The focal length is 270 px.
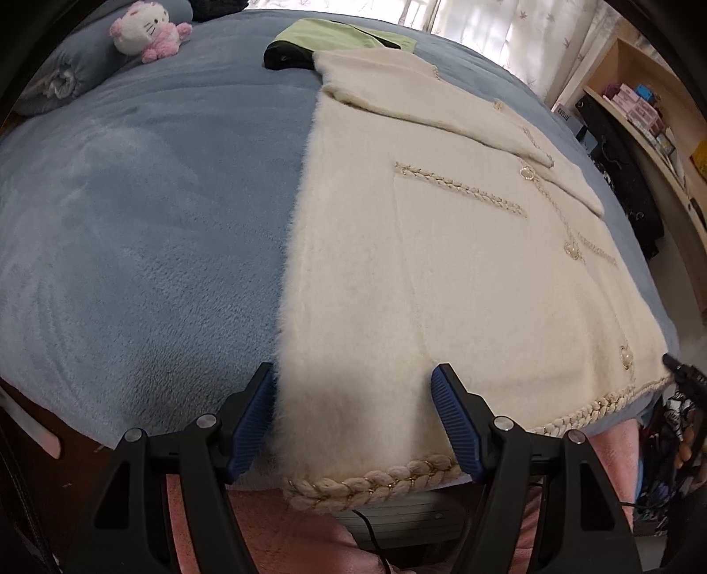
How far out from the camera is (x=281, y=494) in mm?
99

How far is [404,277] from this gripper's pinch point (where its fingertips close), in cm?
5.8

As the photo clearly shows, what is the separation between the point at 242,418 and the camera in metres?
0.07

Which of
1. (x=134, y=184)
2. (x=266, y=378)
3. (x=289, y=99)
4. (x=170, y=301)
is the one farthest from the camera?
(x=289, y=99)

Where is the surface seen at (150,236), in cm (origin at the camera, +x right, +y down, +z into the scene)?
(-13.0, -4.0, 13.7)

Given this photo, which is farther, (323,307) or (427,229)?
(427,229)

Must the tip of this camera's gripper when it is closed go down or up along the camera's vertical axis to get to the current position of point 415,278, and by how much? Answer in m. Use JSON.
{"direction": "up", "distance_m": 0.046}

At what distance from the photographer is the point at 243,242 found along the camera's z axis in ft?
0.50

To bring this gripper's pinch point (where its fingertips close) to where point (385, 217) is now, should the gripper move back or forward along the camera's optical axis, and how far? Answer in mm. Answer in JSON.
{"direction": "forward", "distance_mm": 39}

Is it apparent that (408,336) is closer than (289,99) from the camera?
Yes

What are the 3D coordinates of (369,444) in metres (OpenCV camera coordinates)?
(0.007, 0.060, 0.101)

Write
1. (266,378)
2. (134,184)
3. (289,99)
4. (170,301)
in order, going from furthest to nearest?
(289,99)
(134,184)
(170,301)
(266,378)

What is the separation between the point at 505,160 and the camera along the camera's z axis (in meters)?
0.28

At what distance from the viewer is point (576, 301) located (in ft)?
0.59

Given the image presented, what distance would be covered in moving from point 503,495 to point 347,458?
0.07 m

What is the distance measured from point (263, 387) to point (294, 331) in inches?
1.17

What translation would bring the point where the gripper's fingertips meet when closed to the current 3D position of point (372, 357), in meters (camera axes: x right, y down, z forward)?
(0.010, -0.009, -0.011)

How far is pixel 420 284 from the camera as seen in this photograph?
148 millimetres

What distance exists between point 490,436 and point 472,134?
366 mm

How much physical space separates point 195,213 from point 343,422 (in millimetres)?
156

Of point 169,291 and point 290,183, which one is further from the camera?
point 290,183

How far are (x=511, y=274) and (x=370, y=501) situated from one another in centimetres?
17.2

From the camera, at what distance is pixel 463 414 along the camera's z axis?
79mm

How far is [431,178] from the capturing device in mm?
208

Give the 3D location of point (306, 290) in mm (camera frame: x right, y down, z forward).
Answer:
(-21, -4, 126)

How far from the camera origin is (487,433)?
68 millimetres

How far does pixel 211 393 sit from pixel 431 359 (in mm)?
107
